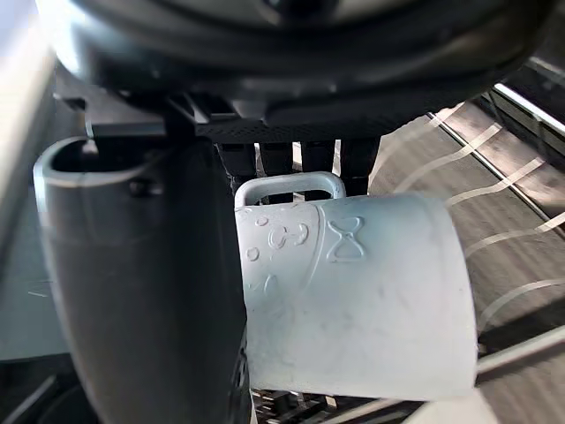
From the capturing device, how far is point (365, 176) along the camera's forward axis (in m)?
0.133

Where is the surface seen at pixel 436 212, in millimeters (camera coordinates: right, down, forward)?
(44, -1, 80)

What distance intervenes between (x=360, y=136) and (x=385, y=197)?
2.2cm

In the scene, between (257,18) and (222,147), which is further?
(222,147)

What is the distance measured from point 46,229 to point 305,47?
49 millimetres

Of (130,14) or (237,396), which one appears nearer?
(130,14)

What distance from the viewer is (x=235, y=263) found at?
0.065m

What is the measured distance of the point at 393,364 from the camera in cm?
7.1

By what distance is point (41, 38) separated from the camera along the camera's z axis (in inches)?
14.30

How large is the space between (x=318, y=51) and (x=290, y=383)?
0.262ft

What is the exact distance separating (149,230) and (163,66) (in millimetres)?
27

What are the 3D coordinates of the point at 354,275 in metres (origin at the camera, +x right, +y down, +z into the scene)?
(0.019, 0.017, 0.075)

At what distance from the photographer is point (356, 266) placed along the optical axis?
7.6 cm

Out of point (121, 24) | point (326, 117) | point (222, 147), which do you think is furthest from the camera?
point (222, 147)

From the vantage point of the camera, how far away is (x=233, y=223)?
6.5 centimetres

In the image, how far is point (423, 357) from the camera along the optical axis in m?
0.070

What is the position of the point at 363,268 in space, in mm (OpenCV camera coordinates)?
(21, 15, 75)

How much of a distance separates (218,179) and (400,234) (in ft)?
0.175

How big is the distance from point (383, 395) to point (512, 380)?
0.193m

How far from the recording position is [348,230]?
3.21 inches

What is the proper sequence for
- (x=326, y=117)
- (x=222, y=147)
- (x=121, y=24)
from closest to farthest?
(x=121, y=24) < (x=326, y=117) < (x=222, y=147)

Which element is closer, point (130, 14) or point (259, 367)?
point (130, 14)

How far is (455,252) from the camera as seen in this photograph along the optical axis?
7.3 cm
